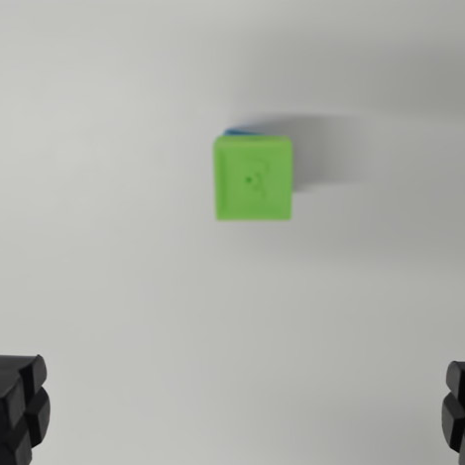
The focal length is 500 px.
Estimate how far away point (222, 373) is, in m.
0.51
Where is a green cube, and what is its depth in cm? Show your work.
Location: (252, 164)
Edges: (215, 177), (291, 177)
Size in the image = 291 - 215 = 76 px
True size ≈ 5.3 cm
Distance = focal length × true size / size in the image = 500 × 5.3 / 76 = 34.9 cm
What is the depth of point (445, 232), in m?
0.47
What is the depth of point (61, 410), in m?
0.53
